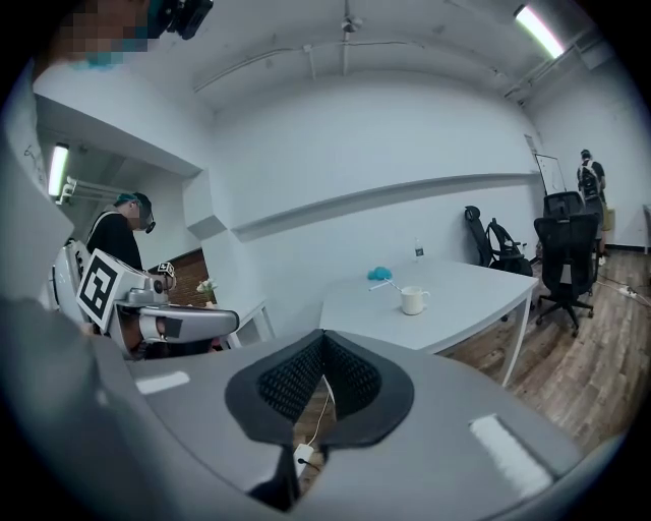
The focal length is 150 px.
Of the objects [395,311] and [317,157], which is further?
[317,157]

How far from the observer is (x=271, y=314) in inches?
61.35

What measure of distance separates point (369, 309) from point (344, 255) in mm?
816

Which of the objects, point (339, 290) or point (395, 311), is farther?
point (339, 290)

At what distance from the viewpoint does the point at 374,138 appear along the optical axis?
1.23 meters

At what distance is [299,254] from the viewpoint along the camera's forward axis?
148.2 centimetres

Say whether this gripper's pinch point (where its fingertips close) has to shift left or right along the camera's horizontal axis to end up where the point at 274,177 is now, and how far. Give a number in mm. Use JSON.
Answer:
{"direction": "left", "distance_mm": 479}

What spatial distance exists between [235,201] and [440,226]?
2.13 meters

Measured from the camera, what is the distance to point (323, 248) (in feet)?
4.81

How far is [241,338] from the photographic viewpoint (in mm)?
1451

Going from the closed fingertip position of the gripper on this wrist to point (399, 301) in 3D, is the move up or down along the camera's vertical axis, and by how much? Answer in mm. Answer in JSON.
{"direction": "down", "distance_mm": 156}

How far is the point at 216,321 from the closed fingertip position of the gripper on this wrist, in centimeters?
10.7

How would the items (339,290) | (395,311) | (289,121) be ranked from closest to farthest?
(395,311) < (339,290) < (289,121)

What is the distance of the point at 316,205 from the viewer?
138.4 centimetres

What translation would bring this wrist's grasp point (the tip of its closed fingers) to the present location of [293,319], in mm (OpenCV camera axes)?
(-341, 591, 1439)

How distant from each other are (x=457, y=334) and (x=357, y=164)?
1.42 m

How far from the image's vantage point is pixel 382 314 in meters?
0.62

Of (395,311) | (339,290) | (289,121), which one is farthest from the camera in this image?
(289,121)

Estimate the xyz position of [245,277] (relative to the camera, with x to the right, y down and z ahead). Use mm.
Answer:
(-824, 195, 1459)

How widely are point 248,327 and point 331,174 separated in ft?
5.60

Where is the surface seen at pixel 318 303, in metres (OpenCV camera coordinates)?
(-0.076, 0.461, 1.517)

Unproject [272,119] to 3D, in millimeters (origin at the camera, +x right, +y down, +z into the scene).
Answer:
(-565, -1444, 1229)

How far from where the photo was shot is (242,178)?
130.8cm

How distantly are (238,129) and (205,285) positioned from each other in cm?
163.3

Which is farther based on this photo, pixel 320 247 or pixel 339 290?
pixel 320 247

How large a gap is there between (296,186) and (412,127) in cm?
137.6

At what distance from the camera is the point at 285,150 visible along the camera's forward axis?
1265 millimetres
